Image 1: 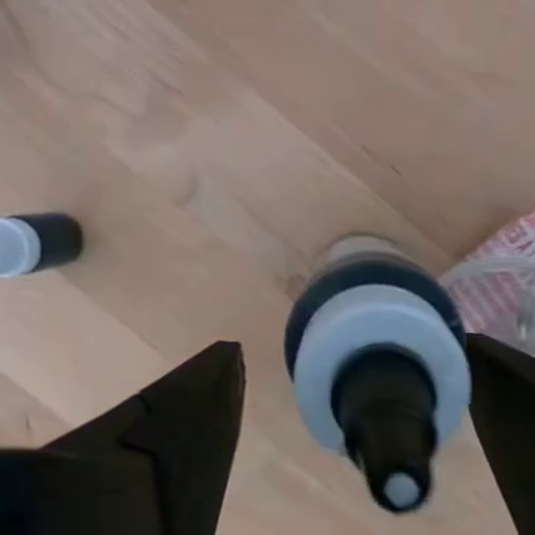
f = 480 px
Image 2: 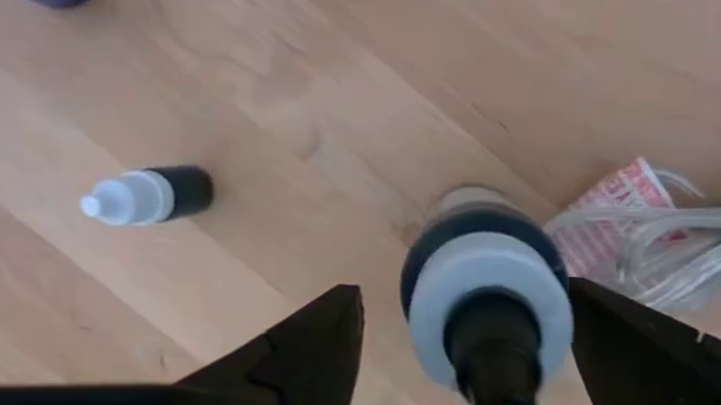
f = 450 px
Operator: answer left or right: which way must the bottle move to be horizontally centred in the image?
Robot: right
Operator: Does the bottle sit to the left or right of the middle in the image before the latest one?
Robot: left
